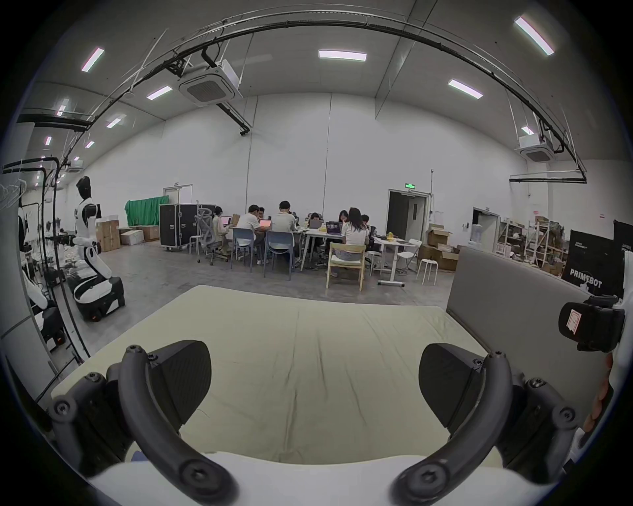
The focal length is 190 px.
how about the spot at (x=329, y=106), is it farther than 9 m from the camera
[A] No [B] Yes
A
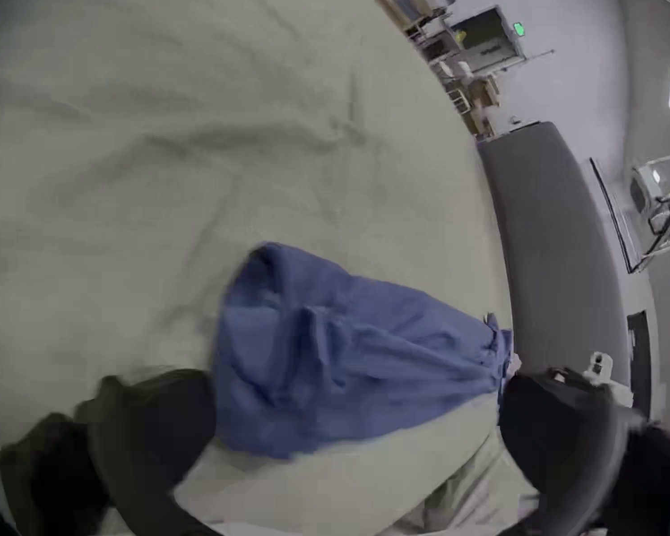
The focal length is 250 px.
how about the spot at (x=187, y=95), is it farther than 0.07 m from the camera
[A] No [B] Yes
B
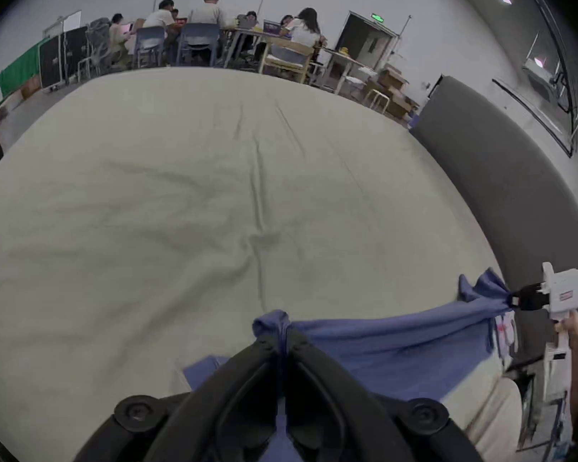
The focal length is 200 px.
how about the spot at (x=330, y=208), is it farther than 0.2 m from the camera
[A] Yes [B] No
A
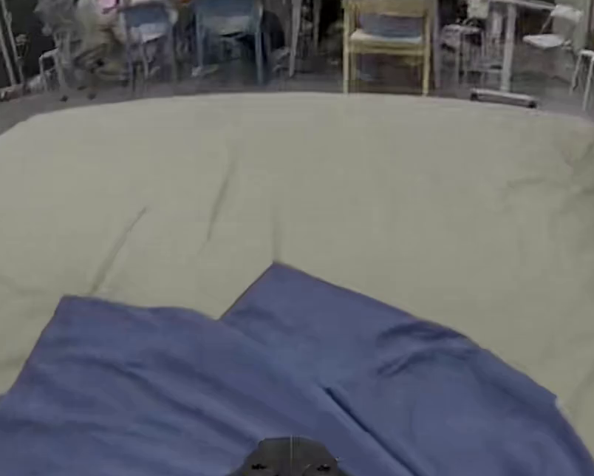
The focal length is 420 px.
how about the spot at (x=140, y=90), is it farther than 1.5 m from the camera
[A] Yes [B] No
A
